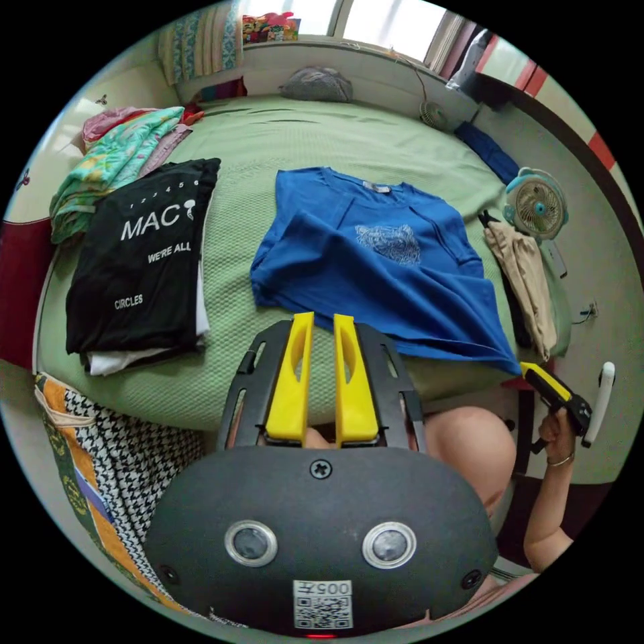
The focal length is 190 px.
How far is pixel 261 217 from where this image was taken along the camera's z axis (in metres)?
0.307

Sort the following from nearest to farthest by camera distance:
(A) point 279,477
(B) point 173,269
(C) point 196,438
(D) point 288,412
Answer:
(A) point 279,477 < (D) point 288,412 < (B) point 173,269 < (C) point 196,438

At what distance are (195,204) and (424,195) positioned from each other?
0.542 metres

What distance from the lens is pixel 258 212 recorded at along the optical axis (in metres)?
0.307

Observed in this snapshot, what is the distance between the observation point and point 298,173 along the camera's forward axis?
348 millimetres

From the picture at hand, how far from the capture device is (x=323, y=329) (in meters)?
0.287

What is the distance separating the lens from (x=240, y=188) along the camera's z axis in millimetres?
319

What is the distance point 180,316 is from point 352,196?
0.400 metres

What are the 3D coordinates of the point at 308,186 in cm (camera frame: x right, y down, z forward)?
(-3.8, -30.0, 33.8)

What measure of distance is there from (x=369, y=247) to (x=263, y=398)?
0.313m

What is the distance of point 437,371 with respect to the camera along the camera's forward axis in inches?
11.23

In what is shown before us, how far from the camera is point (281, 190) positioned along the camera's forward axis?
12.77 inches

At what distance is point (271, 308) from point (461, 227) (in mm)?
489

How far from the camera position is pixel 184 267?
0.227m

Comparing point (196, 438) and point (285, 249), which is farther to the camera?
point (196, 438)

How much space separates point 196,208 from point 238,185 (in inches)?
5.65

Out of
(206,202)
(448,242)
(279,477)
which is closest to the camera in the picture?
(279,477)

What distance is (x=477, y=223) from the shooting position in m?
0.406

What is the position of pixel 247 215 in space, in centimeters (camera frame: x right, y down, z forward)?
(-14.8, -21.1, 30.2)

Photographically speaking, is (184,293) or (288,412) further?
(184,293)

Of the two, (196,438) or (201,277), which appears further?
(196,438)

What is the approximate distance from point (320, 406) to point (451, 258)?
40.8 centimetres

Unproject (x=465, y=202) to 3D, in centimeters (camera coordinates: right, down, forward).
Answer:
(44.9, -39.8, 42.6)
